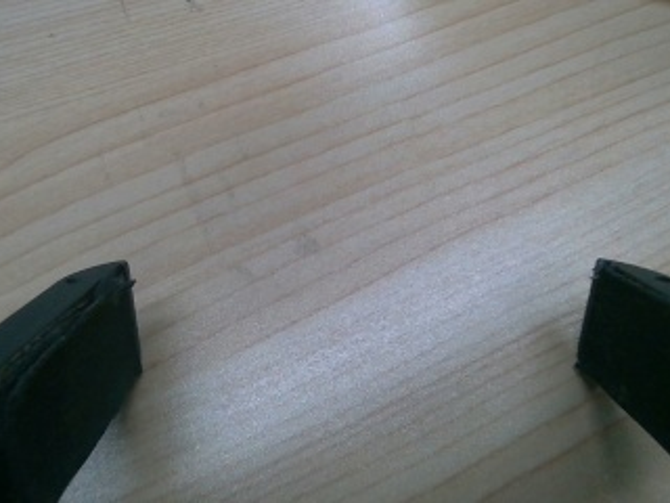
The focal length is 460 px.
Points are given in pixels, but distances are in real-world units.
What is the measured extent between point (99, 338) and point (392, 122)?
0.092 m

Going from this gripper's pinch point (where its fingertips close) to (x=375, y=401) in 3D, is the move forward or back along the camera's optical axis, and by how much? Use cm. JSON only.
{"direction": "back", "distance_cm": 2.0}

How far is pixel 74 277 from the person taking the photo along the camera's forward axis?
0.242ft

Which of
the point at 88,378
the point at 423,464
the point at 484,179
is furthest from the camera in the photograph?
the point at 484,179

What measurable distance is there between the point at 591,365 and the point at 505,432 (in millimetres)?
22

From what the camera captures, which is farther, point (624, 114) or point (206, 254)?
point (624, 114)

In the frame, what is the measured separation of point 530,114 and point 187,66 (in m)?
0.101

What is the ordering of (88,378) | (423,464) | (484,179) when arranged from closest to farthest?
(88,378) < (423,464) < (484,179)

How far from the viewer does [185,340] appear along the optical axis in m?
0.098

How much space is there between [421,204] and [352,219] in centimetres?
1.8

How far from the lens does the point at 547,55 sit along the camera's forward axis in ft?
0.460

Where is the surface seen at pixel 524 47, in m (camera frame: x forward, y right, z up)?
(0.142, 0.058, 0.063)

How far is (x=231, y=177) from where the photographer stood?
11.7 centimetres

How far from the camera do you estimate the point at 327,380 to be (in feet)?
0.313

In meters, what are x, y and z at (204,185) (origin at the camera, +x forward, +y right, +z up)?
(0.115, -0.034, 0.017)

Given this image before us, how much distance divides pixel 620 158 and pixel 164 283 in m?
0.121

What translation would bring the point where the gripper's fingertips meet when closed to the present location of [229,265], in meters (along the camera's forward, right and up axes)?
(-0.008, -0.028, 0.004)

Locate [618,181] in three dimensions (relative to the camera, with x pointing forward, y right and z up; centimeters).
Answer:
(12.0, 7.3, 1.8)

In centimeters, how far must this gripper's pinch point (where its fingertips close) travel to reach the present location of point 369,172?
2.9

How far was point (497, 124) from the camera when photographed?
12.8cm

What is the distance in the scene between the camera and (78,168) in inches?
4.59

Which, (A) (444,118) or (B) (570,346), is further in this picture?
(A) (444,118)

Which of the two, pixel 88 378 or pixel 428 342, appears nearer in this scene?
pixel 88 378

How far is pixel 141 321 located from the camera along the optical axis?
0.099 metres

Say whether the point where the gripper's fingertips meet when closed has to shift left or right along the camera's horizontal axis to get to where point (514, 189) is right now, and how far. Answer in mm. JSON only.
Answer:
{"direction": "right", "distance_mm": 42}

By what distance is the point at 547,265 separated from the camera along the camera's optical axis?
10.9cm

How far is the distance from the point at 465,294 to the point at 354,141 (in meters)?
0.050
